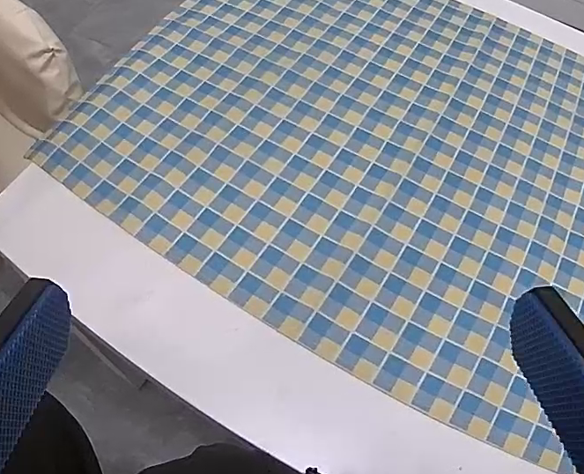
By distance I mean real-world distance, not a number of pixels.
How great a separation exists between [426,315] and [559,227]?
0.141 meters

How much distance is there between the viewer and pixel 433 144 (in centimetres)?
45.1

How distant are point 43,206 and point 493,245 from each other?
362 mm

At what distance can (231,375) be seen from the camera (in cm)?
35.7

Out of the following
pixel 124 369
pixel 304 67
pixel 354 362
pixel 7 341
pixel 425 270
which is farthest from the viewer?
pixel 124 369

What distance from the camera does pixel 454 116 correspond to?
466 mm

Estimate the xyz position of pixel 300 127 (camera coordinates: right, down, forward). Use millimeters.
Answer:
(8, -94, 460)

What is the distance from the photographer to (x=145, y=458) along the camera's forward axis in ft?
2.431

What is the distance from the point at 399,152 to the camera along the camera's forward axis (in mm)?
446

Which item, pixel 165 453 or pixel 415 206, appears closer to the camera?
pixel 415 206

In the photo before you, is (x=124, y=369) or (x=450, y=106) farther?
(x=124, y=369)

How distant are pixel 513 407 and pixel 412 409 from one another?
0.234 feet

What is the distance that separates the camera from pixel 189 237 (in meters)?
0.406

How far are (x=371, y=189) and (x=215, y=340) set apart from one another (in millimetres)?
170

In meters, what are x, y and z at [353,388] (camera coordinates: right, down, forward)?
(0.041, 0.102, 0.353)

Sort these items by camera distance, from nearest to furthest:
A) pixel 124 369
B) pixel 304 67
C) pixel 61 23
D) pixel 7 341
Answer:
pixel 7 341, pixel 304 67, pixel 124 369, pixel 61 23

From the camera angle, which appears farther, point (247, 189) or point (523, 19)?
point (523, 19)

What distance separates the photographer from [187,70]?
493mm

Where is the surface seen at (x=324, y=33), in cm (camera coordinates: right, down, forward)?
(3.3, -20.3, 51.8)

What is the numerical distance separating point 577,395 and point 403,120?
1.331 feet

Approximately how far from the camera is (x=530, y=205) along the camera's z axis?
0.421m

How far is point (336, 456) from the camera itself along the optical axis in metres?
0.330

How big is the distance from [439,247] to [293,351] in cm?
13.6
